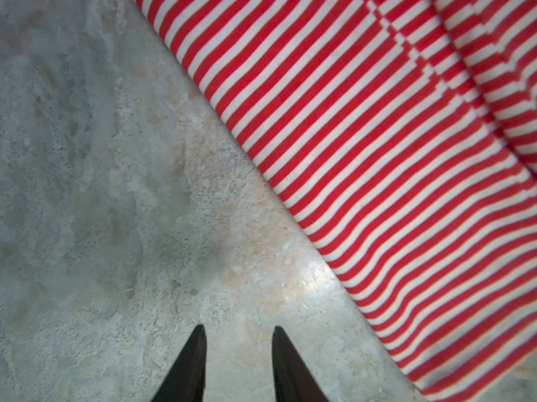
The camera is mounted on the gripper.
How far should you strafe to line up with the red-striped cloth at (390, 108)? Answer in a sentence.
The left/right displacement of the red-striped cloth relative to the tool tip is 3.2 inches to the right.
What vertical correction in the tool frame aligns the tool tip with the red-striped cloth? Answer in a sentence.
In the gripper's own frame, the red-striped cloth's up/down displacement from the approach line is 3.1 inches up.
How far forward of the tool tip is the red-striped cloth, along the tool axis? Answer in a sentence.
The approach depth from the fingertips to the red-striped cloth is about 2.5 inches.
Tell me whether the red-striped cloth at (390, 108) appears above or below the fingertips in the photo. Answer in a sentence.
The red-striped cloth at (390, 108) appears above the fingertips in the photo.
